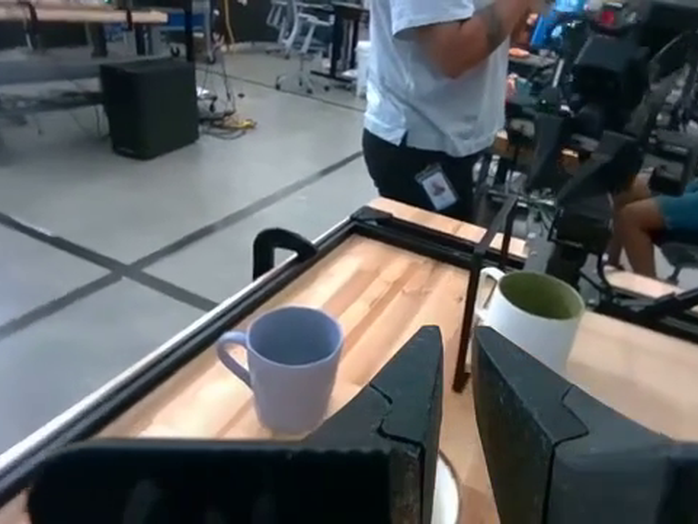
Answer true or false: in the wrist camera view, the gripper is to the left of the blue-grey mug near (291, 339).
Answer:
false
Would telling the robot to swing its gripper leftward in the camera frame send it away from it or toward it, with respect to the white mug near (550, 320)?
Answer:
away from it
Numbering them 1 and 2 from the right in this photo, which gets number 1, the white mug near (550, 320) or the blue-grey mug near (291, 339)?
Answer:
the white mug
